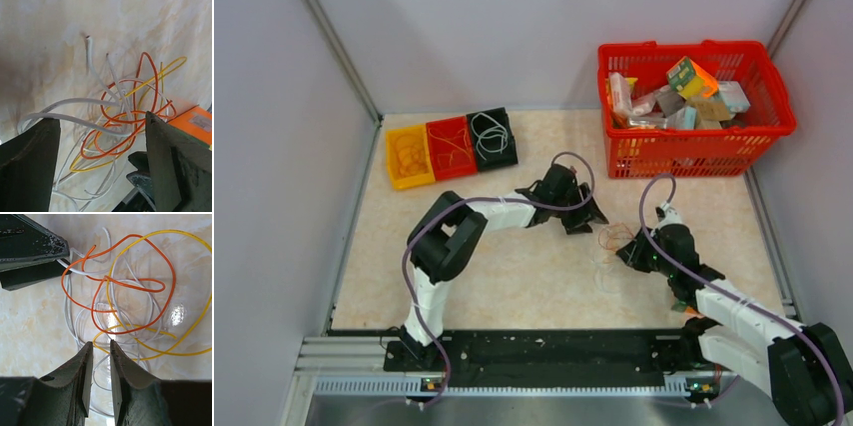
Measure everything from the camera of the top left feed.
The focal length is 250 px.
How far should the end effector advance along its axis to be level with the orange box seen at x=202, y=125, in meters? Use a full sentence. The along-axis distance from the fingertips to the orange box seen at x=202, y=125 works out to 0.129 m.
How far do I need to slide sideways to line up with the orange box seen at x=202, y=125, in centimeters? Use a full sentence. The TCP must translate sideways to align with the orange box seen at x=202, y=125, by 16.1 cm right.
